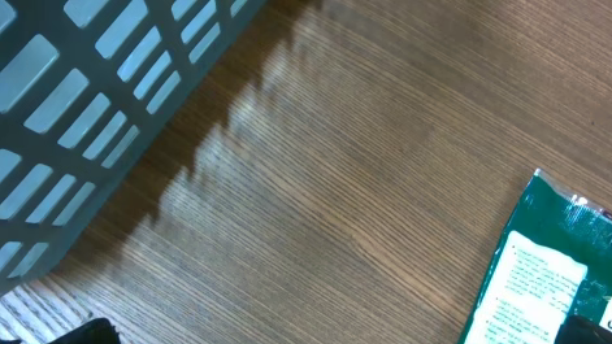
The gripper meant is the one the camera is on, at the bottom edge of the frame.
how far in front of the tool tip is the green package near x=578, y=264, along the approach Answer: Around 15 cm to go.
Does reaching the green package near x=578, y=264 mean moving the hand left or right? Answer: Right.
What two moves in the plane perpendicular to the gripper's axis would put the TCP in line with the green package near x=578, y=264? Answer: Move 15 cm right and 8 cm down.
